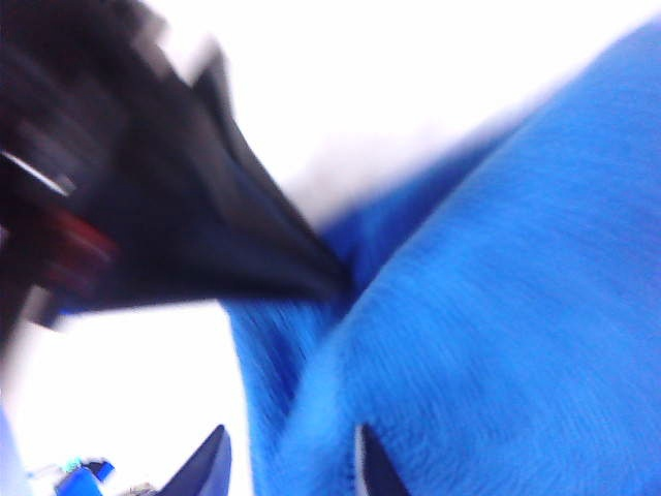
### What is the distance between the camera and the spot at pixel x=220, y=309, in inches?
7.6 in.

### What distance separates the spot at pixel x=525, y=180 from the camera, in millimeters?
150 mm.

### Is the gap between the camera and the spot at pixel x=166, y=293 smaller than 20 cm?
Yes.

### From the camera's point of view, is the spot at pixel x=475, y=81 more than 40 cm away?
No.

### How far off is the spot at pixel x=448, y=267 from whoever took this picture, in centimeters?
15.4 cm.

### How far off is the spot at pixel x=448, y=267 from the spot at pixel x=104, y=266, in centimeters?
10.1 cm.

